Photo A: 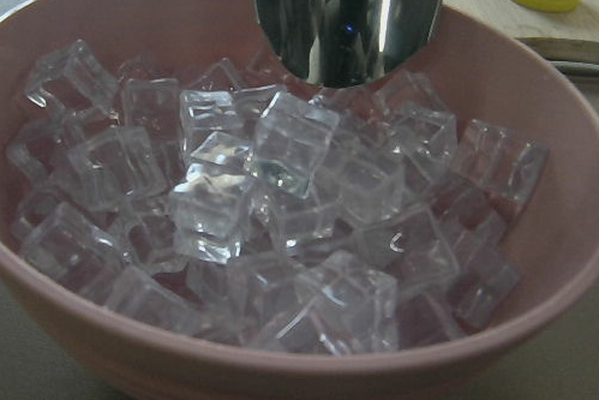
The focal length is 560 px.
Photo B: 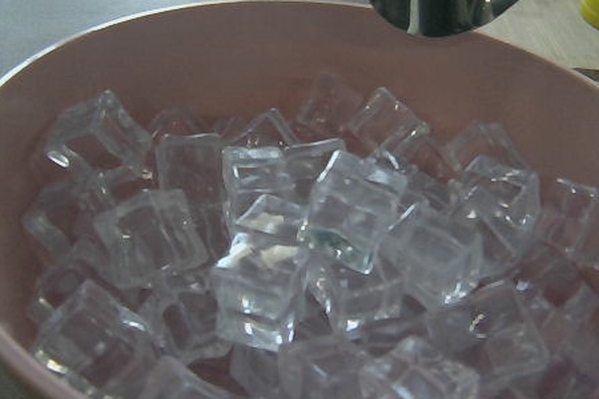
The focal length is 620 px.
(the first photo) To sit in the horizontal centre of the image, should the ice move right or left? Right.
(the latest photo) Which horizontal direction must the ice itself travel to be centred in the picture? Right.
